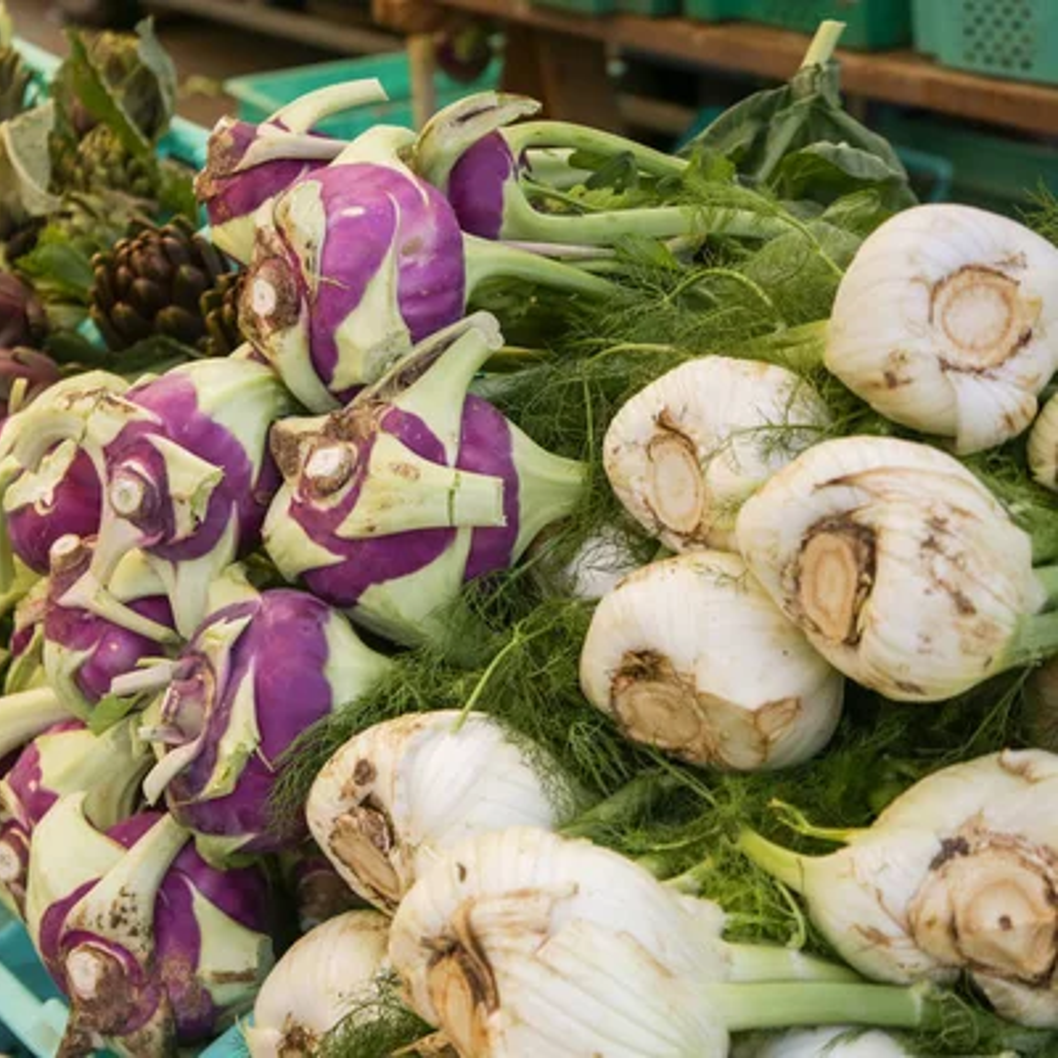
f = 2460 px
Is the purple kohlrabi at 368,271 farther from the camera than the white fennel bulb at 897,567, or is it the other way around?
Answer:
The purple kohlrabi
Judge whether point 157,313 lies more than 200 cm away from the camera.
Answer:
Nope
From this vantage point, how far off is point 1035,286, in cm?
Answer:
Around 86.0 cm
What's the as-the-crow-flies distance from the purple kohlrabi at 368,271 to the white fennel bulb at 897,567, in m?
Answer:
Around 0.253 m
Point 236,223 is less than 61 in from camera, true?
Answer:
Yep
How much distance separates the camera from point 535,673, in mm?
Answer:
Around 935 mm
